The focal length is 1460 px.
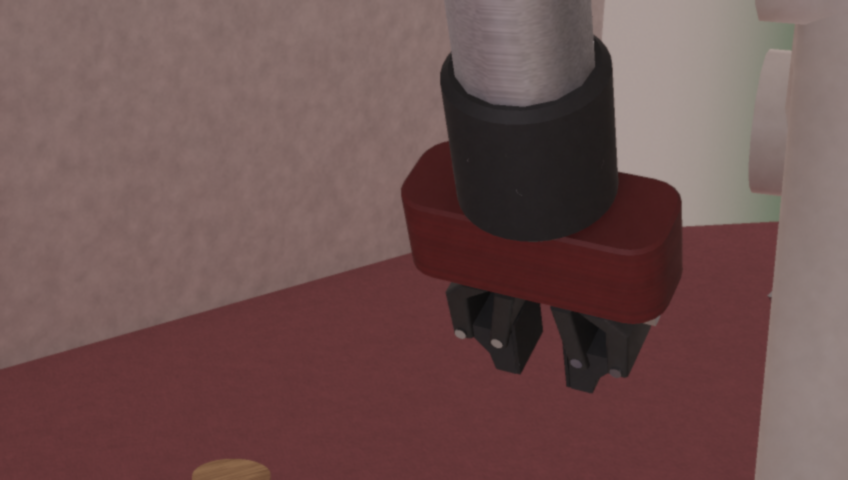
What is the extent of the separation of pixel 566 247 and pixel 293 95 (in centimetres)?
413.5

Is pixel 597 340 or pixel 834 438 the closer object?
pixel 597 340

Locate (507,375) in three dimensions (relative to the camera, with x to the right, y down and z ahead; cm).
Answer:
(23.2, 37.7, 406.2)

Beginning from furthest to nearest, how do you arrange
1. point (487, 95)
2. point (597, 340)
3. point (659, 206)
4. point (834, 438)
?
point (834, 438) → point (597, 340) → point (659, 206) → point (487, 95)

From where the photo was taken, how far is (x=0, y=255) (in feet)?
12.699

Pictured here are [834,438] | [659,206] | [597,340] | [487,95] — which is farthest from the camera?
[834,438]

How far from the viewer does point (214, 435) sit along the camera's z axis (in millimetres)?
3588

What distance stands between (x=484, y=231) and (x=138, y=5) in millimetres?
3691

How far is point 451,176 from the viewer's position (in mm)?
515

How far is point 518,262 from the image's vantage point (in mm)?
502

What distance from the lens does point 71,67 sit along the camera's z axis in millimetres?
3915

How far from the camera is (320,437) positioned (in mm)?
3603

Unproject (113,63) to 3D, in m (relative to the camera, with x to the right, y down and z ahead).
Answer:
(-0.855, -0.486, 4.018)

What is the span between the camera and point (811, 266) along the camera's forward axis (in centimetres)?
72.7

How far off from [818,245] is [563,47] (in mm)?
327

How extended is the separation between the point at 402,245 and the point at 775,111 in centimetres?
412.9

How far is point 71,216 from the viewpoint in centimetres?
402.0

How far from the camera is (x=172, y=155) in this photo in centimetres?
424.8

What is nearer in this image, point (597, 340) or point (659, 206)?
point (659, 206)

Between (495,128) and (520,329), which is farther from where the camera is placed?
(520,329)

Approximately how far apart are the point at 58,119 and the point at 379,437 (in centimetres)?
122.9

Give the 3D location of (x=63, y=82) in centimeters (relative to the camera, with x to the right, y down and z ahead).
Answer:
(-96.5, -42.2, 390.6)

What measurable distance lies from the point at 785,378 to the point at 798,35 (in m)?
0.181
